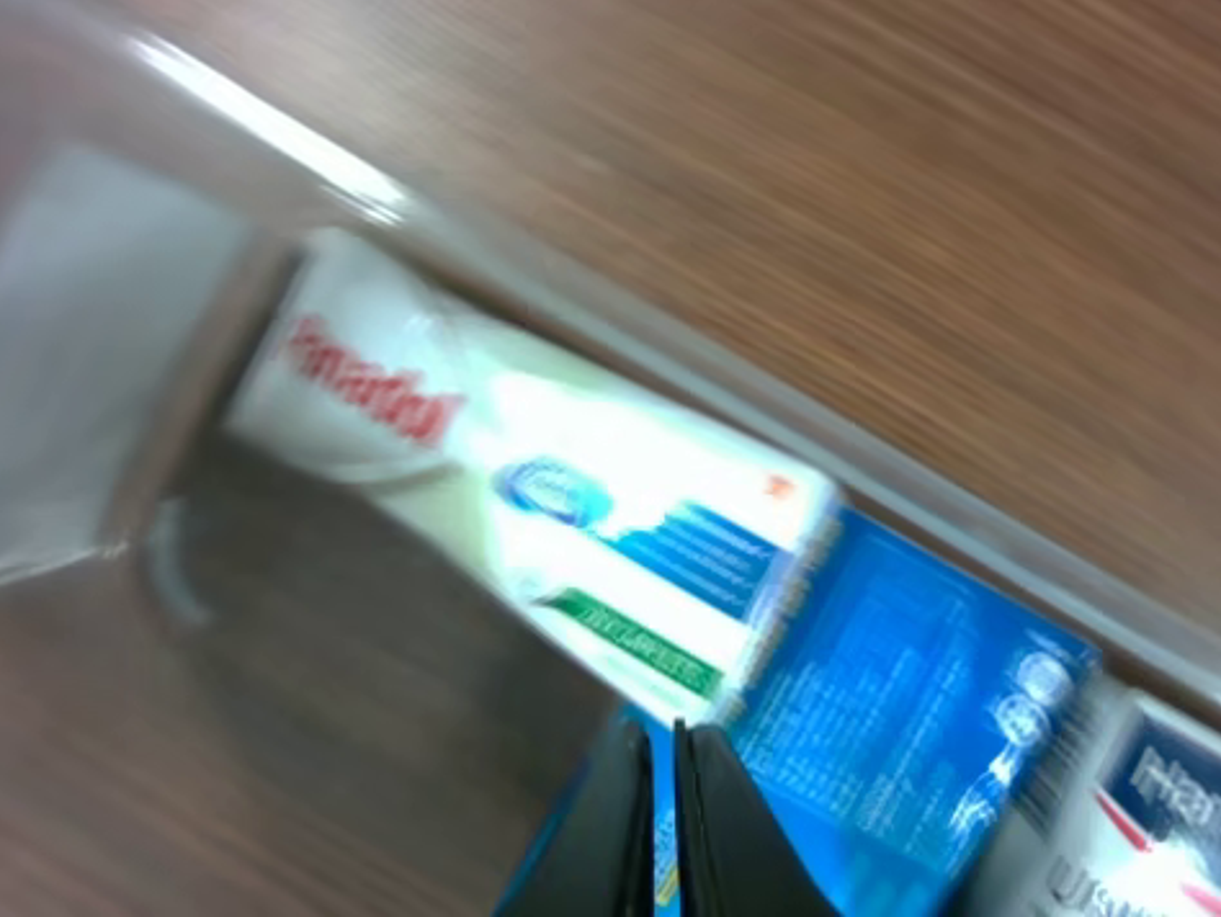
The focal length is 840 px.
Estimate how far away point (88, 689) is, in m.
0.212
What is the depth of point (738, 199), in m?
0.200
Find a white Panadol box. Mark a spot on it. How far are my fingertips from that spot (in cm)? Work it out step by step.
Where the fingertips would meet: at (681, 758), depth ≈ 9.5 cm
White Panadol box: at (629, 519), depth ≈ 16.2 cm
Ahead = object depth - fingertip depth = 16.2 - 9.5 = 6.7 cm
Right of the fingertips ≈ -1.0 cm
Down from the fingertips ≈ -2.2 cm
Straight-line distance = √(ahead² + right² + down²) = √(6.7² + (-1.0)² + (-2.2)²) = 7.1 cm
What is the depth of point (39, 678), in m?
0.213
